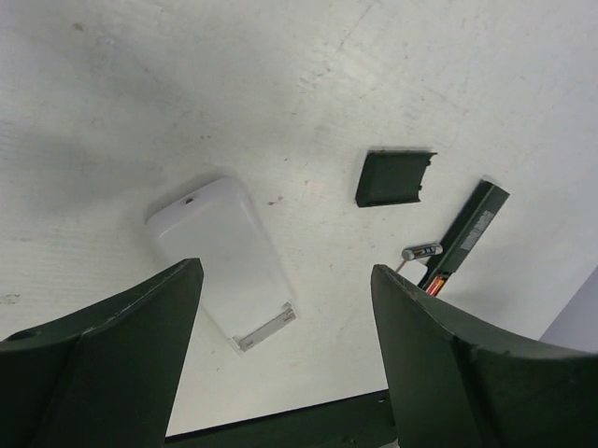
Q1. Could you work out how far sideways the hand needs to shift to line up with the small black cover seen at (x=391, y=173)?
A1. Roughly 6.9 centimeters right.

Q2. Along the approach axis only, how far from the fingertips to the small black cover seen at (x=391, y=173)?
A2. 11.1 centimeters forward.

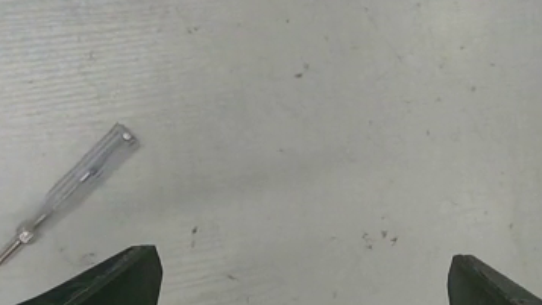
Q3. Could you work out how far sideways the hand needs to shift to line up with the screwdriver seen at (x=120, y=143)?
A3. Roughly 9.3 centimeters left.

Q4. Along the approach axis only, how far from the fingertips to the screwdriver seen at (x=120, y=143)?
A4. 11.8 centimeters forward.

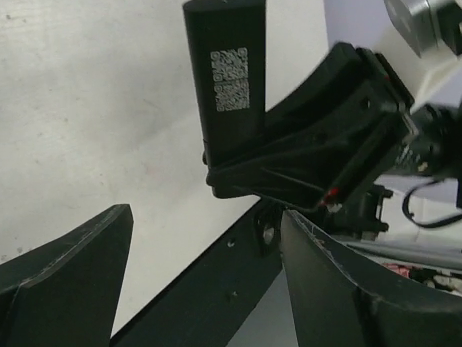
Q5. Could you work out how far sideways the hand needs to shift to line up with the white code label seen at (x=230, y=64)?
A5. Roughly 1.0 centimeters right.

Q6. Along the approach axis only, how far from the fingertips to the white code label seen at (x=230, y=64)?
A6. 8.2 centimeters forward.

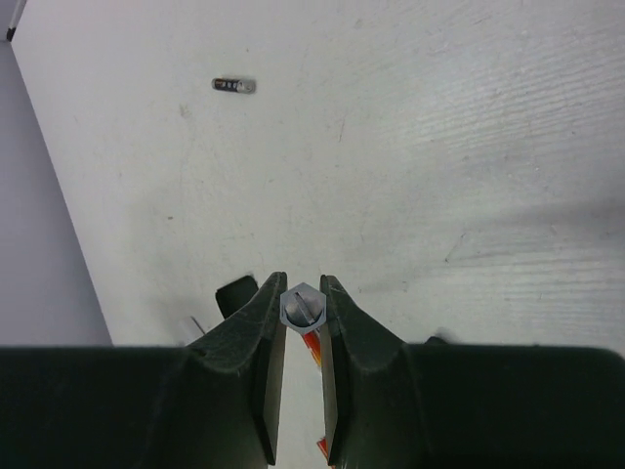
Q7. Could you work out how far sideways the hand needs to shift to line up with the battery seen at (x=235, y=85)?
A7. Roughly 5.2 centimeters left.

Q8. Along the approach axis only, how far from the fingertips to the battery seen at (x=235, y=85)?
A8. 18.5 centimeters forward.

